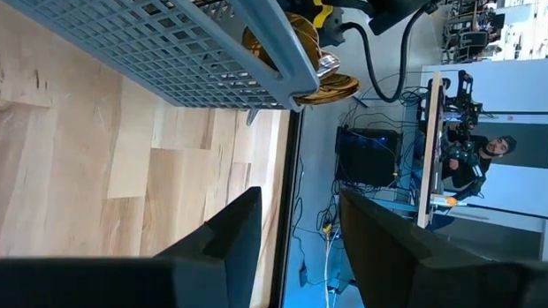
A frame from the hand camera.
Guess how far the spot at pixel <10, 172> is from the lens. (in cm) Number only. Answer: 21.7
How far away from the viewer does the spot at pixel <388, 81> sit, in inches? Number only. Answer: 128.2
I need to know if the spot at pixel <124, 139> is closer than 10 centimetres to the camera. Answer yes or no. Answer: No.
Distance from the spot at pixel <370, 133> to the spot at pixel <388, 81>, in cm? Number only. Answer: 114.2
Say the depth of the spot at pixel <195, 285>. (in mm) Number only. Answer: 40
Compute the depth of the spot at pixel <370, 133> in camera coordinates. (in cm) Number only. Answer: 244.8
